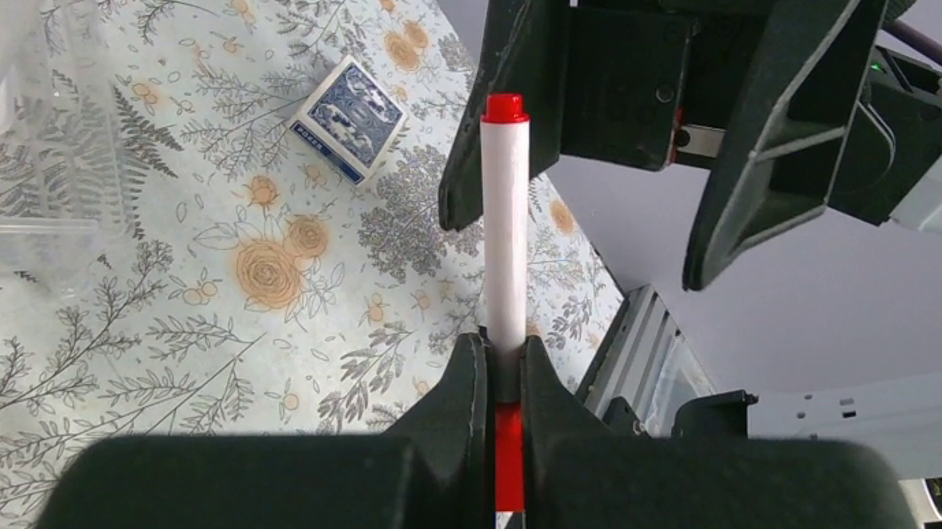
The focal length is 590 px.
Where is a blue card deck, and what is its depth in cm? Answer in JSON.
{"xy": [349, 118], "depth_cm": 42.4}
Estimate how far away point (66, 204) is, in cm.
27.9
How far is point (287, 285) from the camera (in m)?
0.36
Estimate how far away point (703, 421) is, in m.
0.44
